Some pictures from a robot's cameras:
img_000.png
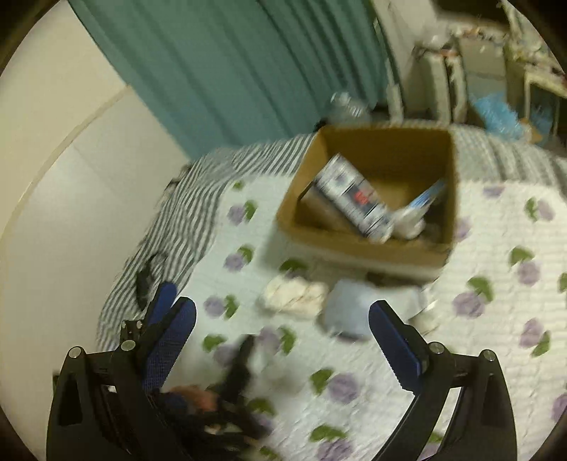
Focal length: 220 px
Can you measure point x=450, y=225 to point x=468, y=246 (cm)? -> 9.9
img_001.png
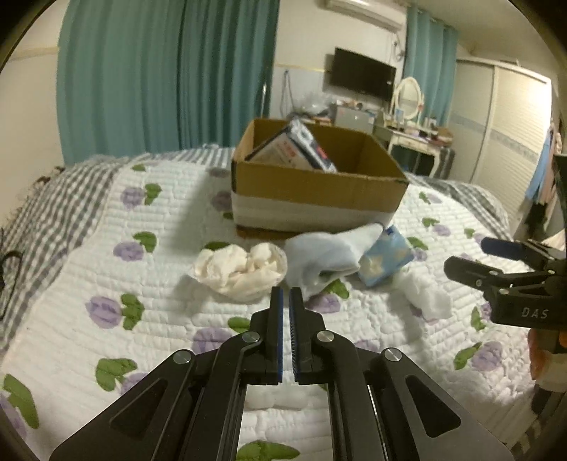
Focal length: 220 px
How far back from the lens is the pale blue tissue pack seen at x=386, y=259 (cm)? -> 23.9
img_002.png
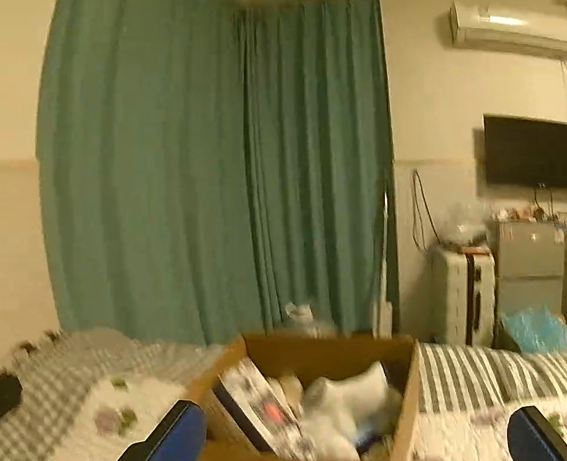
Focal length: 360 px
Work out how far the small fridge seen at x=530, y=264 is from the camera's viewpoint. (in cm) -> 152.8
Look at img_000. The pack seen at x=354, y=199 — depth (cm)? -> 23.9
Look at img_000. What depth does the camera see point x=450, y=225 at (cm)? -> 18.7
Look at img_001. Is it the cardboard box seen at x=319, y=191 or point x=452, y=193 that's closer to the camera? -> cardboard box seen at x=319, y=191
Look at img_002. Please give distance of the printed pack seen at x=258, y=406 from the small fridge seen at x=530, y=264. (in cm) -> 176.6
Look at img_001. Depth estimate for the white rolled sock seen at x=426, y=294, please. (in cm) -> 19.5
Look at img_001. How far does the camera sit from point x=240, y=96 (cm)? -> 177.4
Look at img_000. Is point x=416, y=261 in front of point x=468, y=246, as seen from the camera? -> yes
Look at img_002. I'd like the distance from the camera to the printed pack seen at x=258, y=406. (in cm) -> 29.0
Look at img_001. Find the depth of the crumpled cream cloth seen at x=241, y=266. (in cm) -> 21.1
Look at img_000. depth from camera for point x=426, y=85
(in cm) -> 113.6
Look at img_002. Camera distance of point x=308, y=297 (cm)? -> 234.8
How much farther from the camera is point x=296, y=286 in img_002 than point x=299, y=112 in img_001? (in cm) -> 56.3
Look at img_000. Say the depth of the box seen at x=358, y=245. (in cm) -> 21.8
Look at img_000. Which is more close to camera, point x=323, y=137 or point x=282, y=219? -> point x=282, y=219
